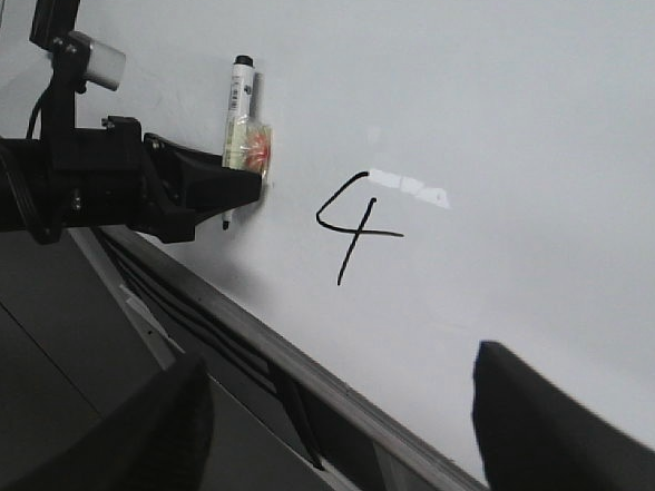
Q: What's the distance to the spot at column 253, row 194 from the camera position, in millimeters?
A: 407
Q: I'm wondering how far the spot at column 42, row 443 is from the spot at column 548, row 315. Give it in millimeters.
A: 1274
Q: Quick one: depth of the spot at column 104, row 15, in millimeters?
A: 590
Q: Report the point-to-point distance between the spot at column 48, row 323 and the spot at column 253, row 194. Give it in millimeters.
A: 880
